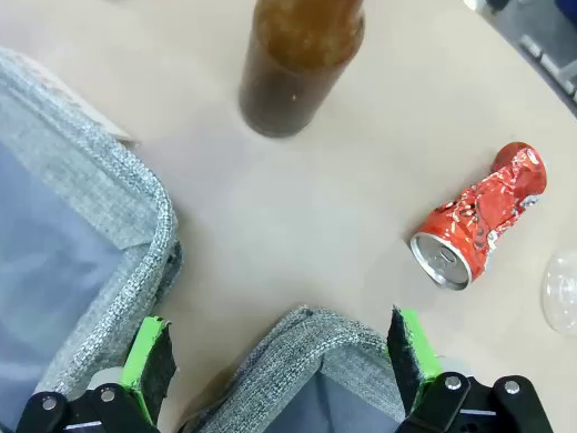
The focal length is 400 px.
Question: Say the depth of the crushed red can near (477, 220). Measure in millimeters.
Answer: About 250 millimeters

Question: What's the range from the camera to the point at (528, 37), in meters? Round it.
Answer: About 1.38 meters

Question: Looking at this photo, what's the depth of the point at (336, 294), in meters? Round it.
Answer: About 0.27 meters

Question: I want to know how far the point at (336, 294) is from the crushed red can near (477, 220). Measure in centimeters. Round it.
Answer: About 11 centimeters

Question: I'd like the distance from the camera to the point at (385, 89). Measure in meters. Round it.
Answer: About 0.30 meters

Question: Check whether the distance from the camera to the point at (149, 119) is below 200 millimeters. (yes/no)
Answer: No

